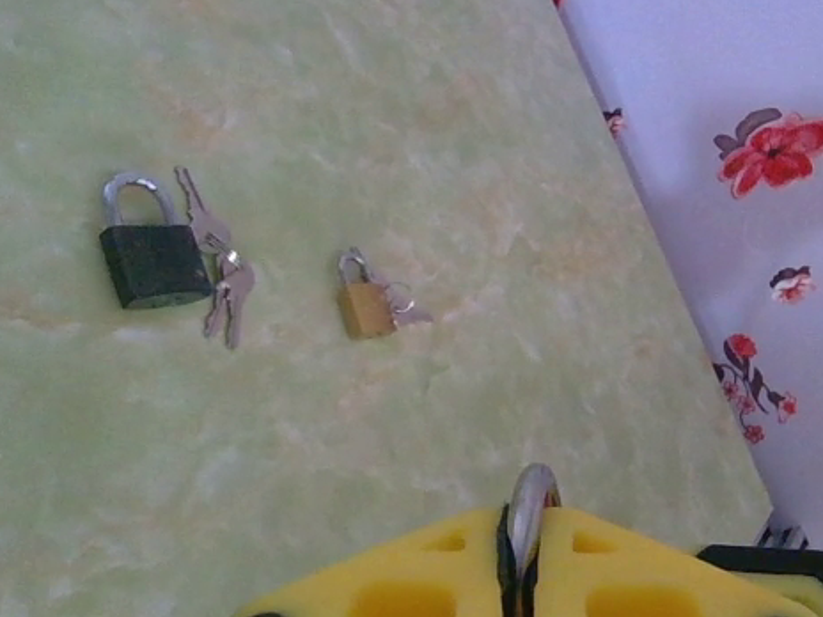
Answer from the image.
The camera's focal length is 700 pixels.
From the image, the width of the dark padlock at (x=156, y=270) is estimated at 0.030 m.
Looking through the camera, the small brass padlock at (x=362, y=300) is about 0.325 m away.
